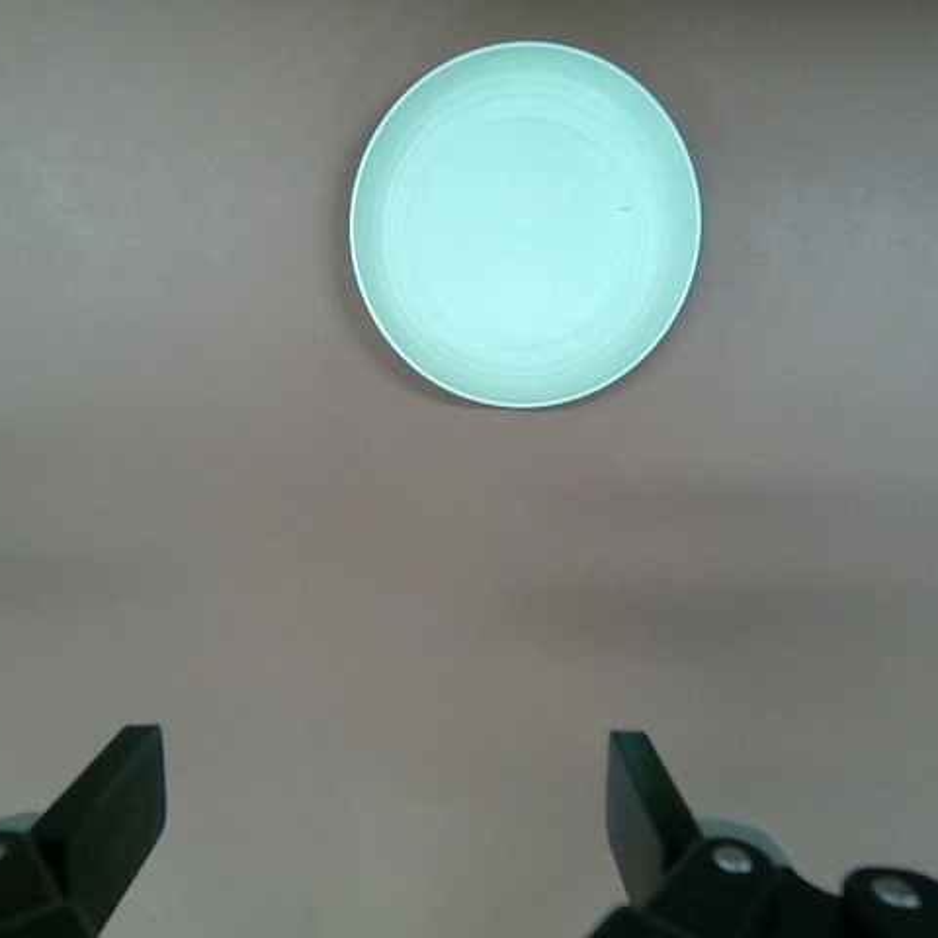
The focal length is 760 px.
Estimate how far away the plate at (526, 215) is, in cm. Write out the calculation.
True size ≈ 22.3 cm
Edges: (398, 351), (651, 98)
Size in pixels = sqrt((651 - 398)^2 + (351 - 98)^2) = 358 px
Distance from the camera = focal length * true size / size in pixels = 760 * 22.3 / 358 = 47.3 cm
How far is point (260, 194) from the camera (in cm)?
50.0
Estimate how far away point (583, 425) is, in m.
0.534
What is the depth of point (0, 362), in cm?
51.9
